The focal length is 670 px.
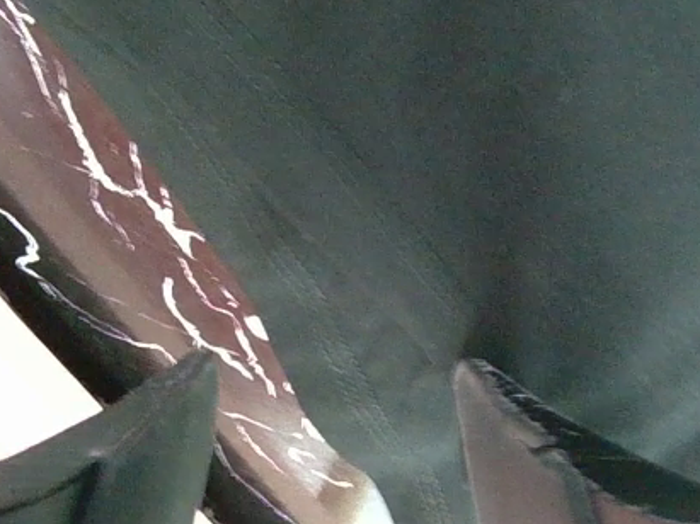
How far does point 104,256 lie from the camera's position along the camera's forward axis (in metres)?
0.199

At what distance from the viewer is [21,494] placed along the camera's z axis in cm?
6.9

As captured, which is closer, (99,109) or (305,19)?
(305,19)

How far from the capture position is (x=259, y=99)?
0.144 meters

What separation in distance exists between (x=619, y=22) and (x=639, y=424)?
0.094 metres

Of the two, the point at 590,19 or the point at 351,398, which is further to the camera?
the point at 351,398

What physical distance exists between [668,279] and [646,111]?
3.6 centimetres

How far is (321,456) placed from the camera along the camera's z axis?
217mm

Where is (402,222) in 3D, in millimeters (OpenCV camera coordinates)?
(12, -9, 149)

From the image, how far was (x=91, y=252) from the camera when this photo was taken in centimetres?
20.0

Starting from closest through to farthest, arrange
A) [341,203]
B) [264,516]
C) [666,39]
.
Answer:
[666,39]
[341,203]
[264,516]

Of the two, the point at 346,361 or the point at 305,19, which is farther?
the point at 346,361

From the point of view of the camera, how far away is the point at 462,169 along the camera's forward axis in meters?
0.136

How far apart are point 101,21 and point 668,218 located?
0.411 ft

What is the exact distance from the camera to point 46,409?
23.2 centimetres

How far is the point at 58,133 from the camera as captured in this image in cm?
17.5

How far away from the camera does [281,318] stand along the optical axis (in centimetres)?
18.1

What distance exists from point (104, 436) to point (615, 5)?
0.337ft

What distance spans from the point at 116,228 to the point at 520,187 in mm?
115

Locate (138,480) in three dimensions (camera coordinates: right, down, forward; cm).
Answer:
(-2.9, 3.0, 9.0)

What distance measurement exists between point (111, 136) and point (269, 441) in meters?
0.113

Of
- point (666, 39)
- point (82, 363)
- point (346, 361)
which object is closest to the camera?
point (666, 39)

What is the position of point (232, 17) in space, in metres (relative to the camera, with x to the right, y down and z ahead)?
(-0.024, -0.049, 0.135)
